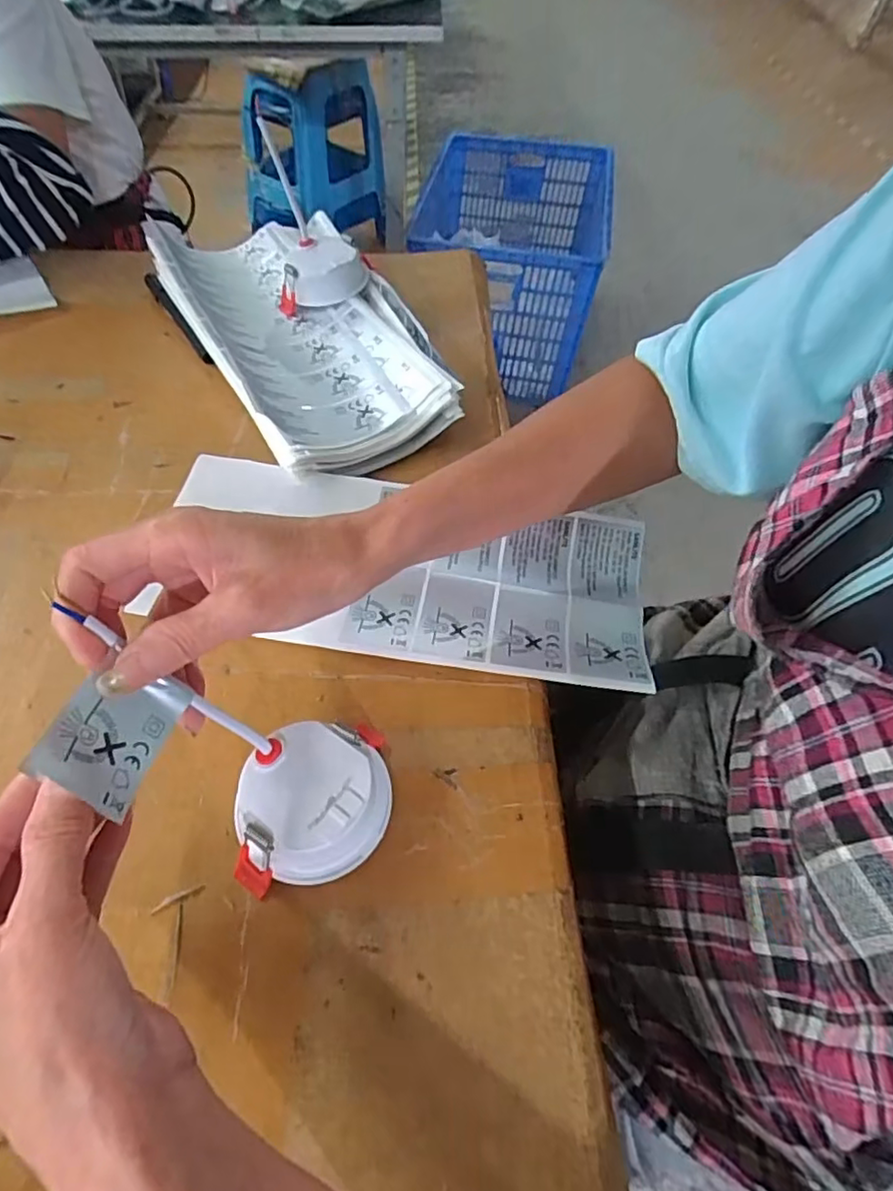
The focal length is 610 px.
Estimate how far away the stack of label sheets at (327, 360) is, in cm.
49.6
